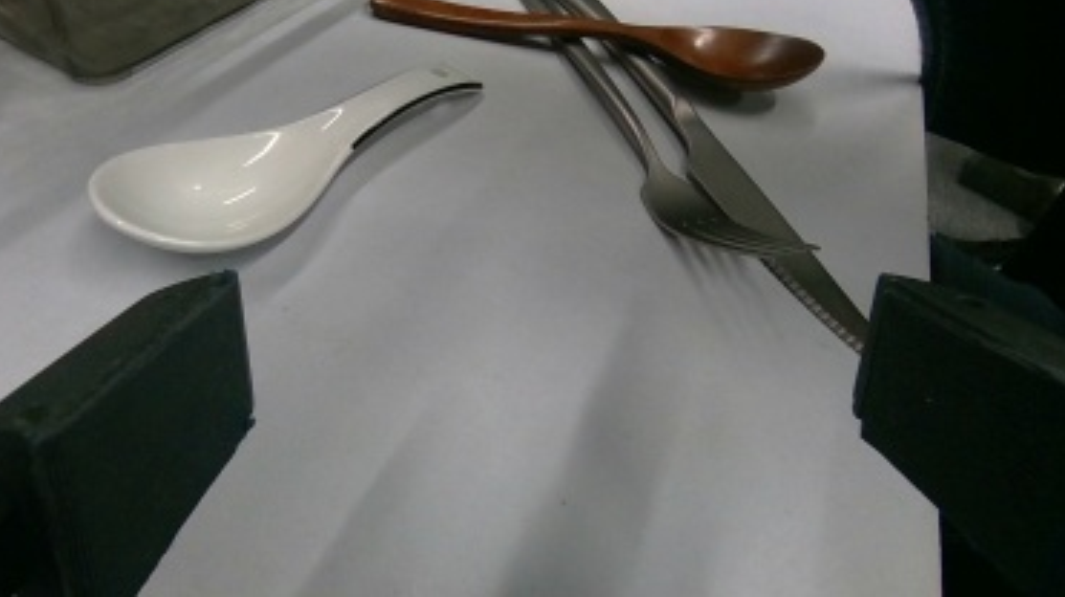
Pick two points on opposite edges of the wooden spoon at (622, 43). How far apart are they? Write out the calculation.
Actual size ≈ 17.6 cm
Edges: (378, 15), (817, 67)
Apparent size = √((817 − 378)² + (67 − 15)²) = 442 px
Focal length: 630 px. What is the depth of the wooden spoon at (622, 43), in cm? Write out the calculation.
Depth = focal length × actual size / apparent size = 630 × 17.6 / 442 = 25.1 cm
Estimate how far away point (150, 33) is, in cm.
20.1
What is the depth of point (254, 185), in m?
0.170
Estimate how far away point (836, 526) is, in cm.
14.5
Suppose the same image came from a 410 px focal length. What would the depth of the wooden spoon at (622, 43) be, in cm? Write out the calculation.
Depth = focal length × actual size / apparent size = 410 × 17.6 / 442 = 16.3 cm
